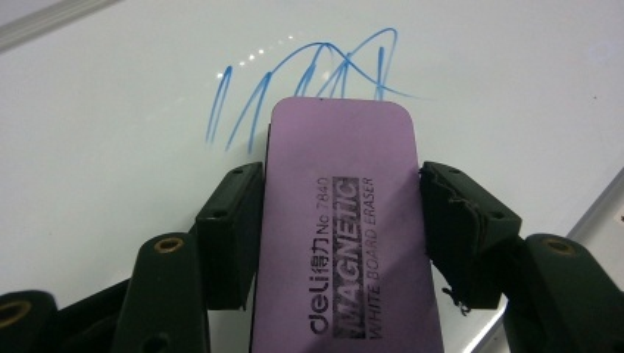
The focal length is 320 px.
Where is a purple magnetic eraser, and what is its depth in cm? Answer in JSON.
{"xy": [345, 297], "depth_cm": 7.6}
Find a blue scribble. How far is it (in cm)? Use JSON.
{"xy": [334, 84], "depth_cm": 15.5}
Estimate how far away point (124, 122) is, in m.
0.143
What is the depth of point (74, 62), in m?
0.156
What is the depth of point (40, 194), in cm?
12.7
